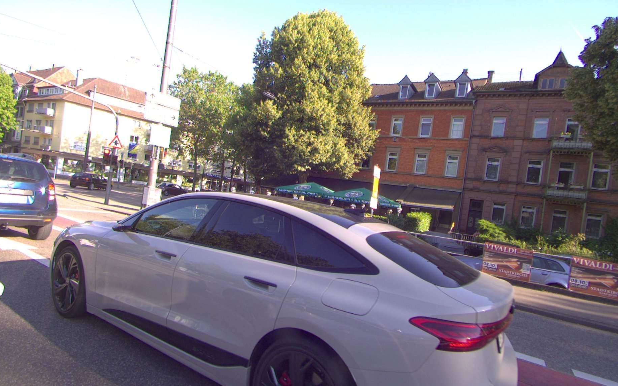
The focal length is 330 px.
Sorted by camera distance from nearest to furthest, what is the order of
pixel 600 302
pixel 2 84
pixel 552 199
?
pixel 600 302, pixel 552 199, pixel 2 84

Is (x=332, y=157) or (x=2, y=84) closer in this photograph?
(x=332, y=157)

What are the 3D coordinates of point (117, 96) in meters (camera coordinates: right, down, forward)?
(-33.65, -16.35, 59.21)

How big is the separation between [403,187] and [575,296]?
2387 centimetres

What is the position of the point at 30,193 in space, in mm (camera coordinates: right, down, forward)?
(-5105, 2, 6142)

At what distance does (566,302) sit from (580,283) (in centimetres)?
135

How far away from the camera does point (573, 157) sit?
25505 mm

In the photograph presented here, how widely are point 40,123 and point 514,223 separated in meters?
69.7

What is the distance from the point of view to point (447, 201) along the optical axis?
2772cm

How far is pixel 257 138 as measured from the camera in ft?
94.6

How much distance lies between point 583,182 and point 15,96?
84.8 meters

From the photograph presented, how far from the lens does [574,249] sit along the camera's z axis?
66.6 ft

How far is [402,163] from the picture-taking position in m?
32.3

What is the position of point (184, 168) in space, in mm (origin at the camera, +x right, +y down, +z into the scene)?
(-24497, -4515, 65451)

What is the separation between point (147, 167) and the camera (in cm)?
6080

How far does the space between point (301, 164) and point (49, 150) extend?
49585 millimetres

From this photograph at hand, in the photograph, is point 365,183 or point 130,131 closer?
point 365,183

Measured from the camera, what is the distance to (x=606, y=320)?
628 cm

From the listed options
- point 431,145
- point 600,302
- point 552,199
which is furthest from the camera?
point 431,145

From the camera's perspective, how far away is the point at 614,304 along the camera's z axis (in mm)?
7736

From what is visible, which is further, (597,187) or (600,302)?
(597,187)

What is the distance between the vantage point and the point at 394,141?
1295 inches

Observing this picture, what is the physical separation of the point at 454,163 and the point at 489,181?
339cm
